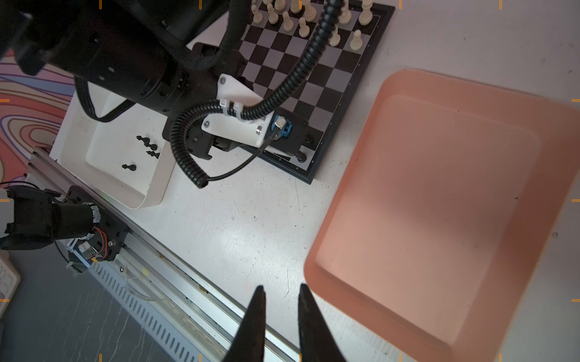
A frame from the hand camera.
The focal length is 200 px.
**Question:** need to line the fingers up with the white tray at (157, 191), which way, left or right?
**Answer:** left

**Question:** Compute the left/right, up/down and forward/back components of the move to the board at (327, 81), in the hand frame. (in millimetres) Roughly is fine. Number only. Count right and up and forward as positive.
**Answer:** 70, 75, 253

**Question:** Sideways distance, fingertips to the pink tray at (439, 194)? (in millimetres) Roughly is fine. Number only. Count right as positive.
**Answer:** 195

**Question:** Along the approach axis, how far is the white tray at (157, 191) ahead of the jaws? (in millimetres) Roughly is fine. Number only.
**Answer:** 256

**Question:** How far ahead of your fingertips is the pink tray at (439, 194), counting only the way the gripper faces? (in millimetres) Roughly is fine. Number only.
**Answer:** 147

